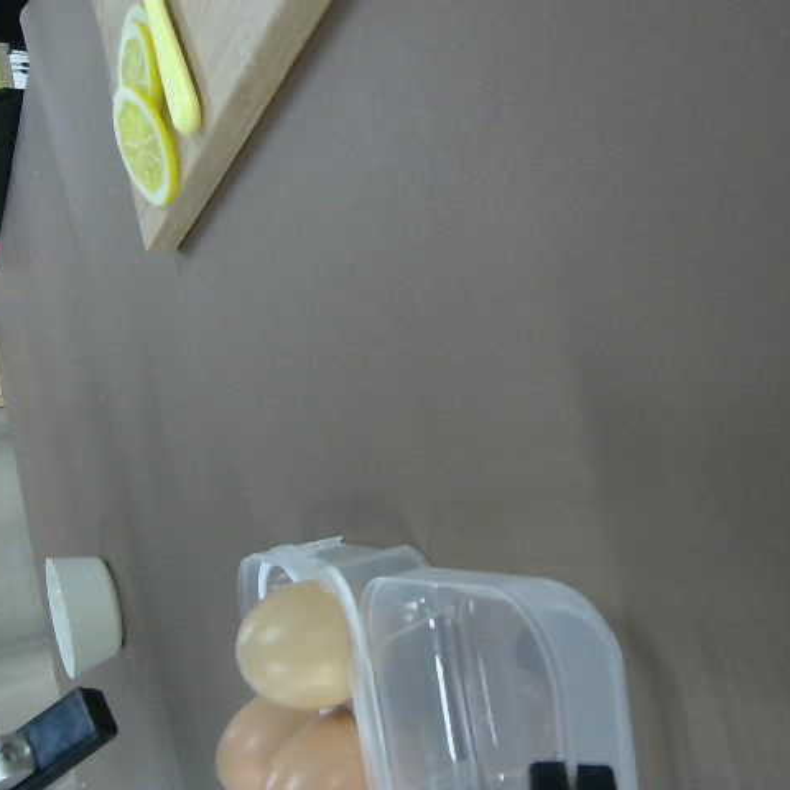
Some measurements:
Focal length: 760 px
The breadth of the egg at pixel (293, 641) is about 1.5 inches.
